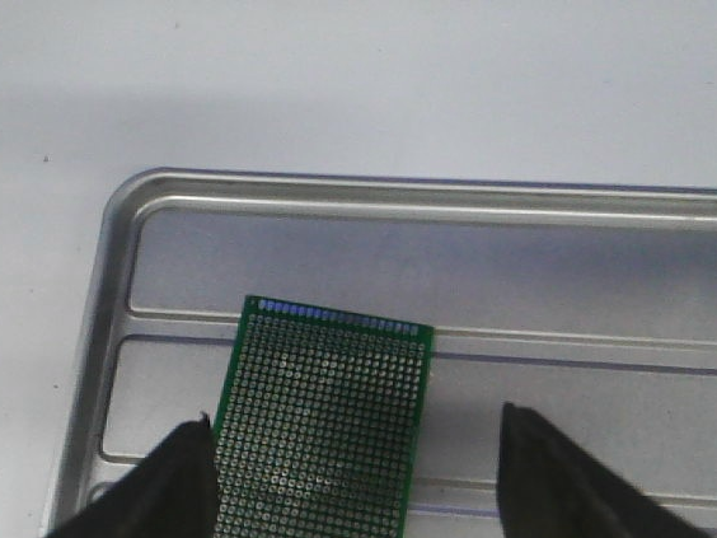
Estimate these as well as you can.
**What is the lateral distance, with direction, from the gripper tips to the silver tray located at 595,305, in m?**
0.075 right

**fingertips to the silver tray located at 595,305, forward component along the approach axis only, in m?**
0.084

